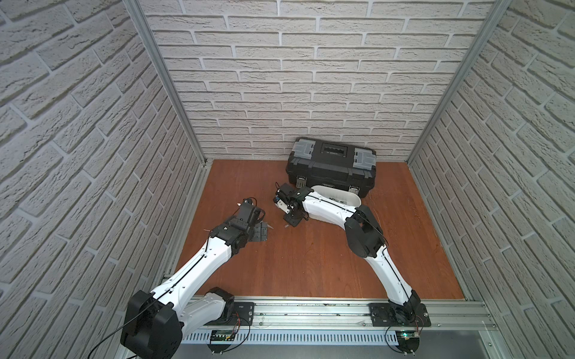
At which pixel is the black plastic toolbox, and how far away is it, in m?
(311, 162), 0.978 m
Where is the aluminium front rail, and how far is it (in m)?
(198, 313), 0.534 m
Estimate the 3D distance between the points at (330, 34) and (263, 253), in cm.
87.3
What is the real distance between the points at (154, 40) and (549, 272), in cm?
142.3
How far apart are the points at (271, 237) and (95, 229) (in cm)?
58.3
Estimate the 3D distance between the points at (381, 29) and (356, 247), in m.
0.76
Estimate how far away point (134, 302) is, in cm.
40.1
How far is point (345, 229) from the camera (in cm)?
58.3
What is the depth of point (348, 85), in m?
0.93
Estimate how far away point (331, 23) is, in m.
0.76
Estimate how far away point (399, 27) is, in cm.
76.5
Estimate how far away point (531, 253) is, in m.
0.62
